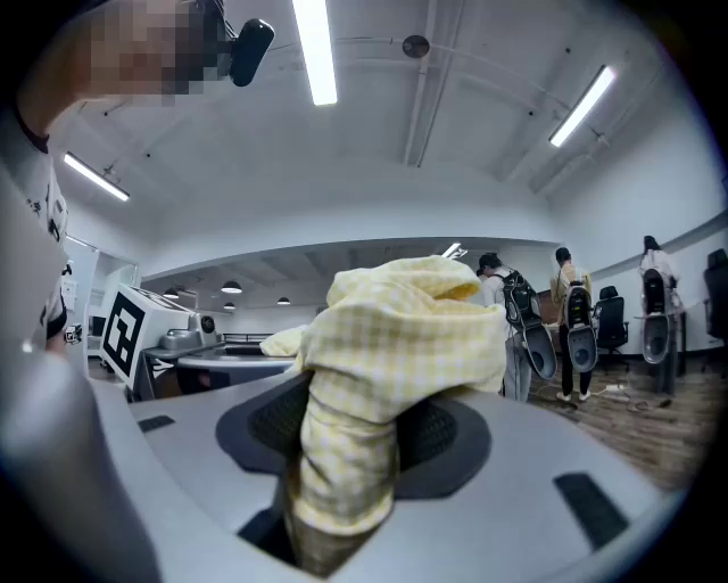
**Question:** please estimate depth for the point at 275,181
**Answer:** About 200.2 cm from the camera.

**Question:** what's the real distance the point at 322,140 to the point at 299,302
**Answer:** Roughly 546.0 cm in a straight line.

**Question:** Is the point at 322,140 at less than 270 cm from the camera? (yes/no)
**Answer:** Yes.

